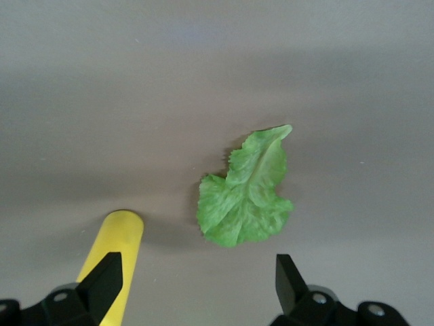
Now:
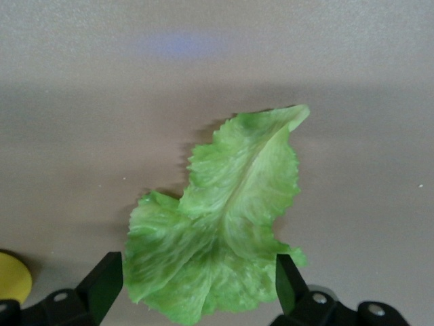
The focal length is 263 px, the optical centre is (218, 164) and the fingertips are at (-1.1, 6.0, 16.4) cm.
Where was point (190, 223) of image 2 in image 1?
[230, 190]
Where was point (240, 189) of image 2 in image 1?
[256, 170]
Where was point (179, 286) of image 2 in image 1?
[224, 225]
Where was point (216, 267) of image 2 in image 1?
[244, 214]
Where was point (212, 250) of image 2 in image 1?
[242, 204]
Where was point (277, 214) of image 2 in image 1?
[276, 183]
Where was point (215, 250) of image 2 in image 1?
[244, 204]
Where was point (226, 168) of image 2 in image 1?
[249, 160]
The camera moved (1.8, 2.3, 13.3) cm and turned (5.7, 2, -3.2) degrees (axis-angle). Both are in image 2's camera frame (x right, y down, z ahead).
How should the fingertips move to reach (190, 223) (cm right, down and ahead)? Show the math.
Same point in image 1: (230, 190)
Lens distortion: small
Without the rotation = (230, 190) rotated by (-5.7, -2, 3.2) degrees = (219, 217)
Shift in x = 219 - 190 = 29 px
Pixels from centre = 219 - 218 = 1 px
Depth = (focal length * move right - pixels from centre * move ahead) / shift = (263 * 1.8 - 1 * 13.3) / 29 = (473.4 - 13.3) / 29 = 460.1 / 29 = 15.9 cm
Right of the camera = (x - centre x) * depth / focal length = (190 - 218) * 15.9 / 263 = -1.7 cm
Down from the camera = (y - centre y) * depth / focal length = (223 - 164) * 15.9 / 263 = 3.6 cm
Offset = (right, down, depth) - fingertips = (-1.7, 3.6, 15.9) - (-1.1, 6.0, 16.4) = (-0.6, -2.4, -0.5) cm
Between the fingers? no
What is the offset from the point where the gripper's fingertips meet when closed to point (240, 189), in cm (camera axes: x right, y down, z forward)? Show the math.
Same point in image 1: (256, 170)
Lens distortion: small
Without the rotation = (256, 170) rotated by (-5.7, -2, 3.2) degrees = (246, 198)
Shift in y = 198 - 189 = 9 px, too small to triangulate
Depth ~ 14.8 cm
Right of the camera = (x - centre x) * depth / focal length = (240 - 218) * 14.8 / 263 = 1.2 cm
Down from the camera = (y - centre y) * depth / focal length = (189 - 164) * 14.8 / 263 = 1.4 cm
Offset = (right, down, depth) - fingertips = (1.2, 1.4, 14.8) - (-1.1, 6.0, 16.4) = (2.3, -4.6, -1.6) cm
Between the fingers? no
